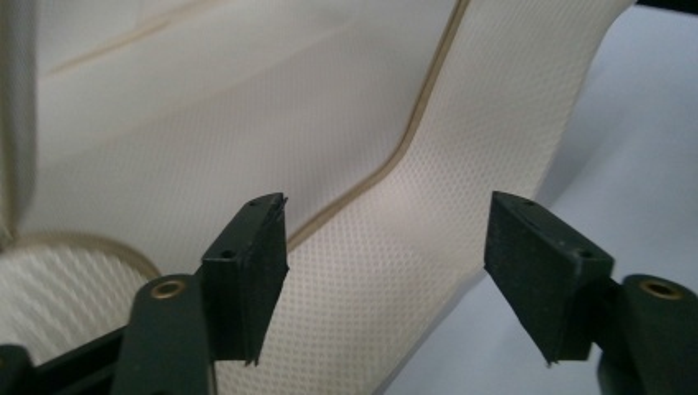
the spot at pixel 568,326 depth: 70 millimetres
3D distance between the spot at pixel 514,283 and the spot at pixel 568,326: 17 millimetres
the spot at pixel 514,283 distance from viewpoint: 86 millimetres
camera range to the spot at pixel 516,231: 85 millimetres
Euclidean the spot at pixel 529,221–the spot at pixel 516,231: 4 millimetres
the spot at pixel 549,267 camera distance: 74 millimetres
the spot at pixel 619,320 camera depth: 62 millimetres
